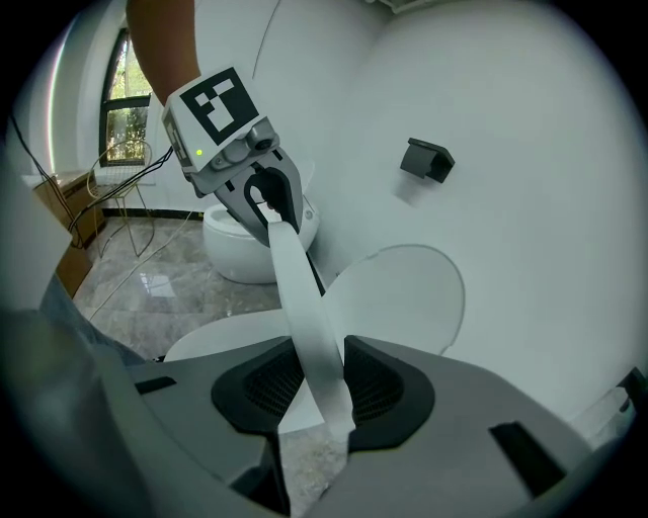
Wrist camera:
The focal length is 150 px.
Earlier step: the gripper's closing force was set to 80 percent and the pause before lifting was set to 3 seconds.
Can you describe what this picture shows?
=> In a white-walled room with toilets and a window, two grippers hold a long, curved white object between them.
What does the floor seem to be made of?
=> It seems to be made of shiny grey stone or ceramic tiles.
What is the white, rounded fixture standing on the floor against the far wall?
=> A toilet
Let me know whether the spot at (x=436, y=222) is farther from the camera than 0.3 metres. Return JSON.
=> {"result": true}
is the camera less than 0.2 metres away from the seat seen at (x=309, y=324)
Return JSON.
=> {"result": true}
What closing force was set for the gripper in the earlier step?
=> The gripper's closing force was set to 80 percent.
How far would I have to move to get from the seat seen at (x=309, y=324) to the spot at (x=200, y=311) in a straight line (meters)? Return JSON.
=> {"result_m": 0.979}
